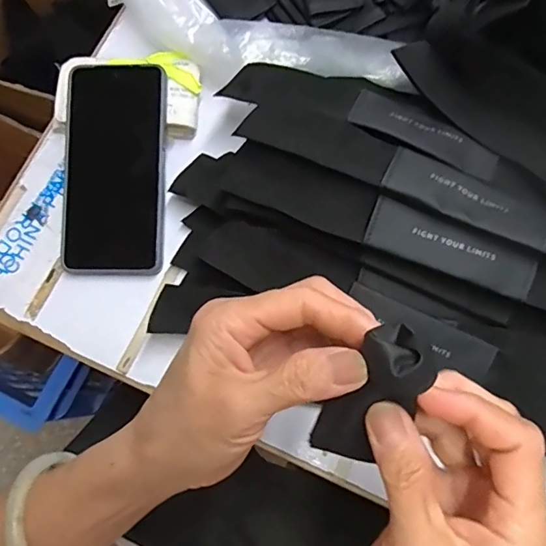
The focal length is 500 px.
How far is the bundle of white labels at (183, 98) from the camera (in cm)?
41.6
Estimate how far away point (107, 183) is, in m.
0.395
